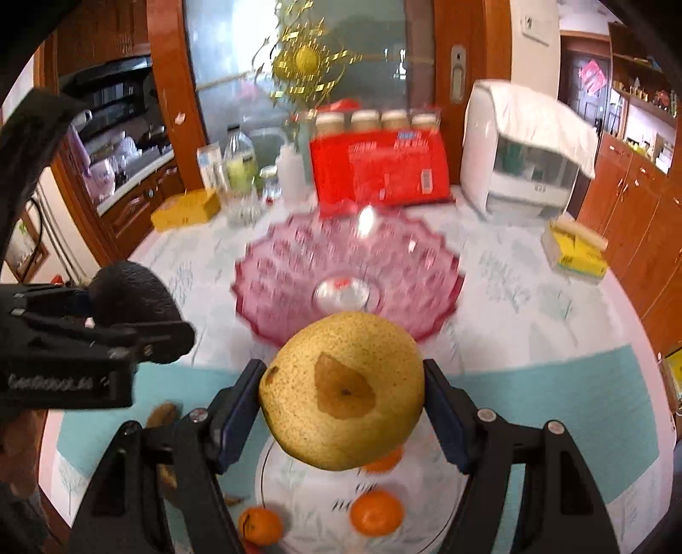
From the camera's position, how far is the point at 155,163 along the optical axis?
1.19 meters

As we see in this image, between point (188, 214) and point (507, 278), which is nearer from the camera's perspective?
point (507, 278)

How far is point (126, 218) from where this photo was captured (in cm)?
103.1

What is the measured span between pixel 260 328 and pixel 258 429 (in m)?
0.11

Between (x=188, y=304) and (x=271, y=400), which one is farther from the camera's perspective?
(x=188, y=304)

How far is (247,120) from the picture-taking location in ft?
1.77

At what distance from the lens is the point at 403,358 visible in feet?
0.30

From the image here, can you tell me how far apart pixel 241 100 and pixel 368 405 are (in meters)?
0.73

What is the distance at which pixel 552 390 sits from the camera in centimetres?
22.8

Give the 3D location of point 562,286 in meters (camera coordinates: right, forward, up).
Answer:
(0.389, 0.339, 0.012)

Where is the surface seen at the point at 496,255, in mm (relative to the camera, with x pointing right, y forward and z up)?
(273, 401, 68)

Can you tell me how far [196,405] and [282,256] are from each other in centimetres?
23.4

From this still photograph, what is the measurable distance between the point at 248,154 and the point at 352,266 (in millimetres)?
381

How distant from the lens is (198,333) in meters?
0.32

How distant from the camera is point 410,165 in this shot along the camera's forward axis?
45.0 centimetres

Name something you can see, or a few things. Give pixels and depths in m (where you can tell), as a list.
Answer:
- avocado (132, 294): 0.110 m
- yellow box (186, 209): 0.512 m
- yellow pear (341, 392): 0.083 m
- empty pink glass bowl (350, 281)
- white appliance (524, 154): 0.350 m
- white plate (307, 503): 0.183 m

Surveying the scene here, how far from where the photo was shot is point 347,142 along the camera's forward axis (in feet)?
1.35

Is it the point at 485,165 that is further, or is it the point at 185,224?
the point at 185,224
